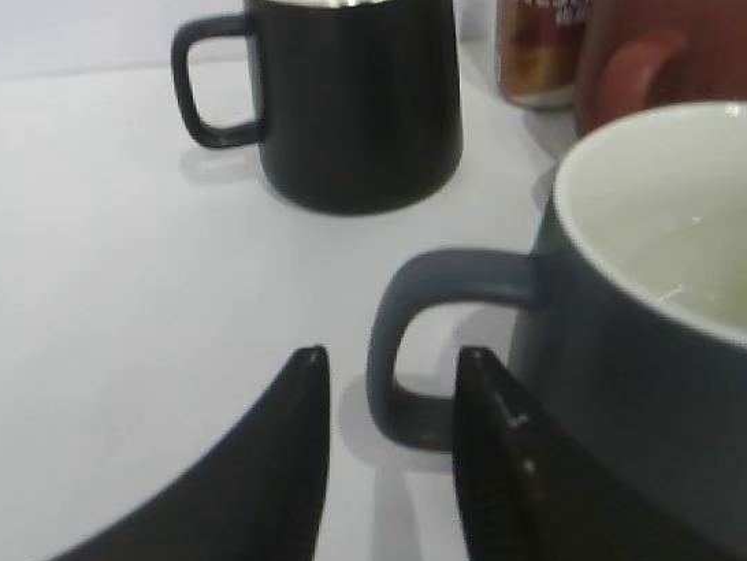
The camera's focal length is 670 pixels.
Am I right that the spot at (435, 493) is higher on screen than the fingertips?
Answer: No.
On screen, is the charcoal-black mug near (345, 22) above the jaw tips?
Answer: Yes.
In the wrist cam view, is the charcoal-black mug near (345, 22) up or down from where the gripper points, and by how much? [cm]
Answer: Move 5.5 cm up.
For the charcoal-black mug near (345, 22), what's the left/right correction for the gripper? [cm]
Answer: Approximately 1.4 cm to the left.
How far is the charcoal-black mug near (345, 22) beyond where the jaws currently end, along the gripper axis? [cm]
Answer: Roughly 13.9 cm ahead of the tips.
